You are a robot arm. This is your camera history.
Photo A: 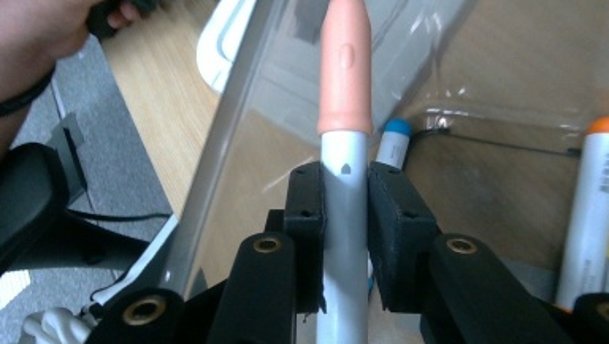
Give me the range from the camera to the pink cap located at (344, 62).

10.0 cm

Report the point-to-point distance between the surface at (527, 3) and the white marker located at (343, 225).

19.3 cm

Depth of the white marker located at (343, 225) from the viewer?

9.4 cm

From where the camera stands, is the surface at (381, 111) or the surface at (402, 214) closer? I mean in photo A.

the surface at (402, 214)

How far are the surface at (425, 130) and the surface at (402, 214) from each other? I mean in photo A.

14.1 cm

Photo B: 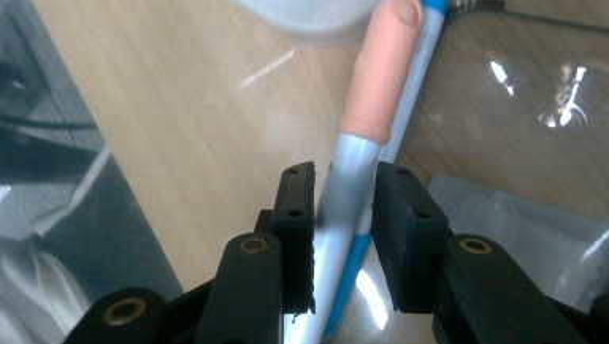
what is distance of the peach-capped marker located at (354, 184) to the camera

9.5 cm

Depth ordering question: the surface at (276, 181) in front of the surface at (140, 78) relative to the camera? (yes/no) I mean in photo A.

yes

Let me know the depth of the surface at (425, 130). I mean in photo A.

20.3 cm

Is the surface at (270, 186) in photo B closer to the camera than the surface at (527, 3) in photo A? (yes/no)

yes

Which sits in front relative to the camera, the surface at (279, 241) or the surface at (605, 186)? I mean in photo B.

the surface at (279, 241)

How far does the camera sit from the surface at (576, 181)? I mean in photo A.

16.9 cm

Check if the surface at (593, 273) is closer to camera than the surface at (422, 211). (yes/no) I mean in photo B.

no

